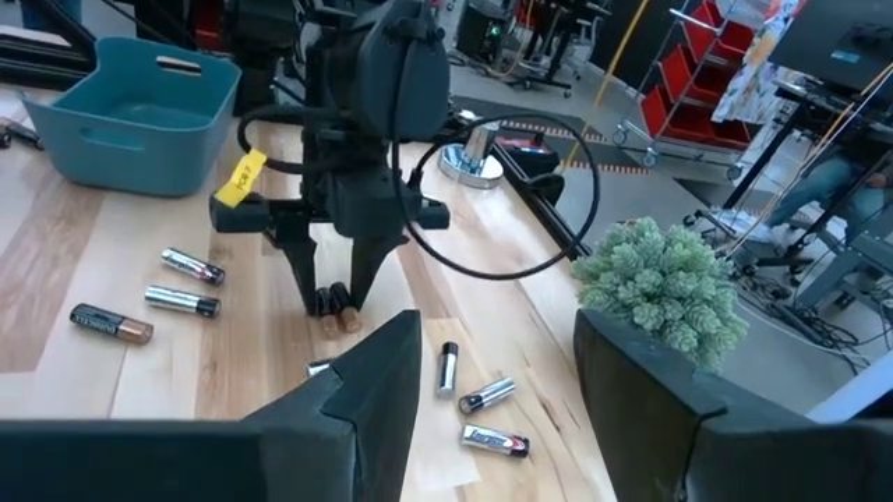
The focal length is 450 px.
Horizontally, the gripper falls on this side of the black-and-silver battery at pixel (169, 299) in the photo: right
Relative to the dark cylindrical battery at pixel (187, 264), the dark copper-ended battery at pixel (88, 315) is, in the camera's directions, 29 mm left, 33 mm down and 64 mm back.
